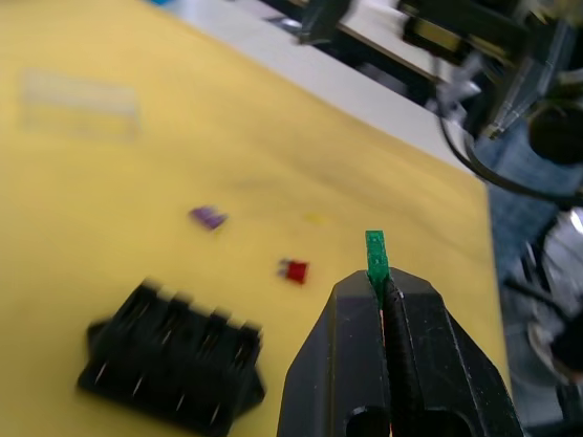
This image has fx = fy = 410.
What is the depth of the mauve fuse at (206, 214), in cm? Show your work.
True size ≈ 2.1 cm
Edges: (197, 207), (221, 225)
Size in pixels = √((221 − 197)² + (225 − 207)²) = 30 px
Depth = focal length × true size ÷ size in pixels = 410 × 2.1 ÷ 30 = 28.7 cm
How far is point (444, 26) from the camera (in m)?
0.19
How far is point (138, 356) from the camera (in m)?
0.16
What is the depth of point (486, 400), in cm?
6.1
